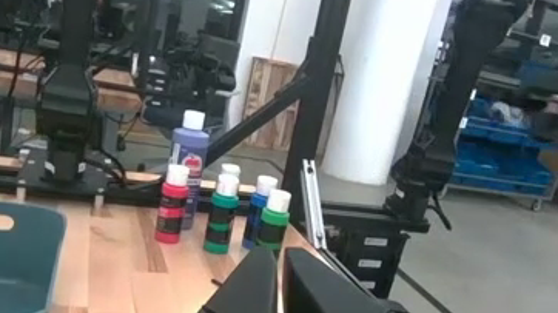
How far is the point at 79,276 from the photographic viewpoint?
0.515 meters

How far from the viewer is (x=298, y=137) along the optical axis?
0.819 metres

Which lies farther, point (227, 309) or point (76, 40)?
point (76, 40)

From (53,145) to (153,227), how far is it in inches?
7.50

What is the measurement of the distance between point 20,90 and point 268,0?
2.410 m

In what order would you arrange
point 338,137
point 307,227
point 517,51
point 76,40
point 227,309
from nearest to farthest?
1. point 227,309
2. point 76,40
3. point 307,227
4. point 338,137
5. point 517,51

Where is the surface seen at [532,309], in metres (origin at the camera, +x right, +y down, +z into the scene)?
(1.353, 0.820, 2.723)

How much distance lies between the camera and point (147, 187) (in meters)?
0.774

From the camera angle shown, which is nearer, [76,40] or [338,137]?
[76,40]

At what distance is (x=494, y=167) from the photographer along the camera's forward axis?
4.811 m

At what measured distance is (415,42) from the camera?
3.848m

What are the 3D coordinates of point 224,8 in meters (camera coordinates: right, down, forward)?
(-0.419, -1.109, 3.793)

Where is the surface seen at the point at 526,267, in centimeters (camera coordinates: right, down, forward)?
(163.9, 74.2, 339.6)

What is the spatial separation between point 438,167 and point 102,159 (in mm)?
563

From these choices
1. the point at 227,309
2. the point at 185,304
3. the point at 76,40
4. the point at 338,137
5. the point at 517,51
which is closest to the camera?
the point at 227,309

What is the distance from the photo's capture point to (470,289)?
9.277 ft

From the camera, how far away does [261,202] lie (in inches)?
26.14

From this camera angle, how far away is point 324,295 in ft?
0.263

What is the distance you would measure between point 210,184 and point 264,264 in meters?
0.776

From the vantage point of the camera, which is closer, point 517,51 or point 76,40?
point 76,40

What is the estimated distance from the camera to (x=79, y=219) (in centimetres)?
66.3

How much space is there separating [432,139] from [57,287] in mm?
624

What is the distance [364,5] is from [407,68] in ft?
1.872
